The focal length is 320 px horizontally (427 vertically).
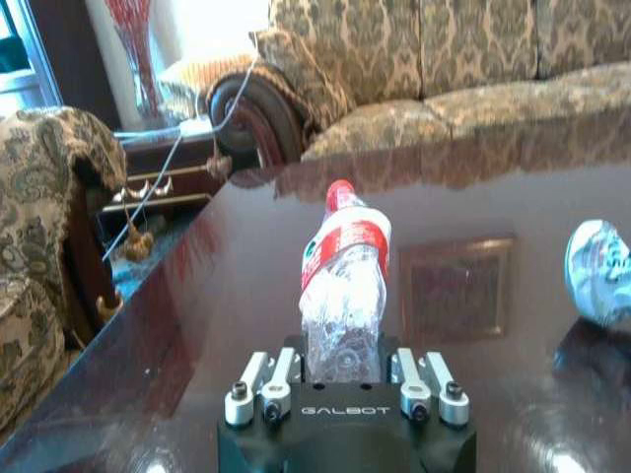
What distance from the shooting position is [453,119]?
110.4 centimetres

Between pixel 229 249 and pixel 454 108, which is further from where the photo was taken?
pixel 454 108

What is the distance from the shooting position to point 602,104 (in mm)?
955

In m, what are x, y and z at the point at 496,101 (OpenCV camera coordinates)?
(0.620, -0.366, 1.109)

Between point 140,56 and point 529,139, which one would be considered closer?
point 529,139

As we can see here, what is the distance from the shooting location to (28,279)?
0.623 m

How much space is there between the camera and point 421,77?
1510 mm

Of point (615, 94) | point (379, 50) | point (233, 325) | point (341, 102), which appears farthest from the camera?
point (379, 50)

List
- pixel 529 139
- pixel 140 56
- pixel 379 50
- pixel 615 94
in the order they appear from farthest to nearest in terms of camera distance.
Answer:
pixel 140 56, pixel 379 50, pixel 615 94, pixel 529 139

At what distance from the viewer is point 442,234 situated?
0.361 meters

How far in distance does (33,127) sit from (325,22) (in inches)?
47.38

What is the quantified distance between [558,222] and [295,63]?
1.037 meters

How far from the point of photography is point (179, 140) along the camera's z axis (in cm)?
123.8

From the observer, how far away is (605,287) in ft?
0.713

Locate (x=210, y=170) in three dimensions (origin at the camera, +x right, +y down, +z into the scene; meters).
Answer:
(-0.403, -0.193, 1.180)

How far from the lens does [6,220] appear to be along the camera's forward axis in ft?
2.207

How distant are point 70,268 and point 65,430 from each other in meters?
0.636

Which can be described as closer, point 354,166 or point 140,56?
point 354,166

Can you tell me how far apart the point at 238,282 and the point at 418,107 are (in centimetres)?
114.6

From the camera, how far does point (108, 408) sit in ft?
0.729

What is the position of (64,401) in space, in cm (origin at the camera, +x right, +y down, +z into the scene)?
(-18.9, 9.0, 23.4)

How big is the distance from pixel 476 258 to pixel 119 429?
1.026 feet

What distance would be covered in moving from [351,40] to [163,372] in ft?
4.984
